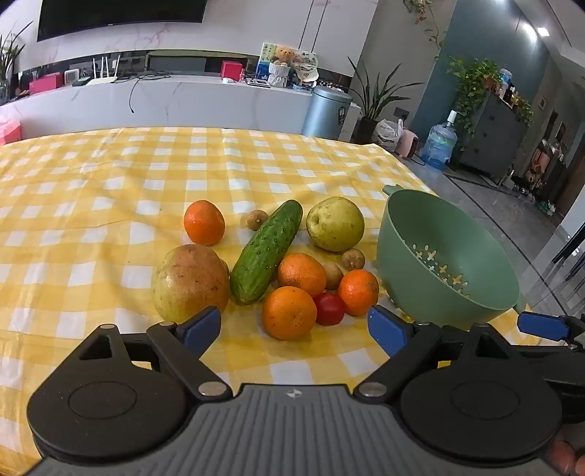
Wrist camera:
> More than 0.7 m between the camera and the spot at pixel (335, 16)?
yes
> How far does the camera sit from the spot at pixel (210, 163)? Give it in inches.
16.3 in
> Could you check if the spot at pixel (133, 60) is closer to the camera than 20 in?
no
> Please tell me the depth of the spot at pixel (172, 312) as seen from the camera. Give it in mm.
175 mm
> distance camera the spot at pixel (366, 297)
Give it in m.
0.241 m
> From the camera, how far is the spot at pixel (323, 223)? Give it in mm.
288 mm
